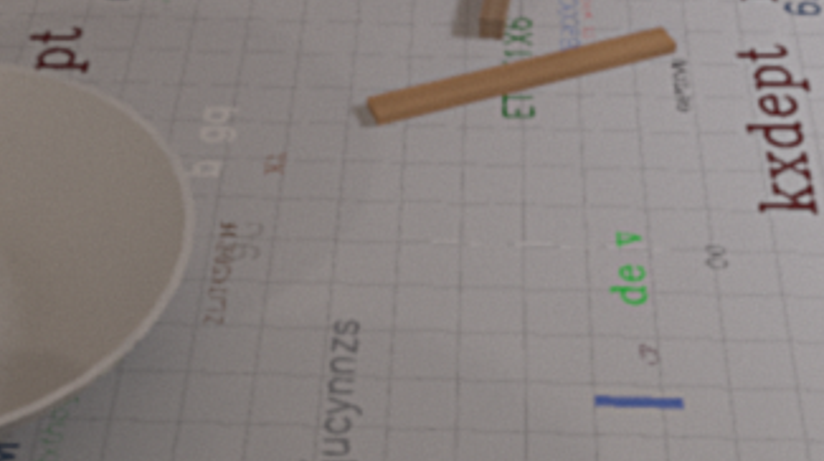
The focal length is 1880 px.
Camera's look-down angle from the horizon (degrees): 42°
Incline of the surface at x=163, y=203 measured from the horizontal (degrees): 55°
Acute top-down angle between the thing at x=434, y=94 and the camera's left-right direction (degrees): 22°
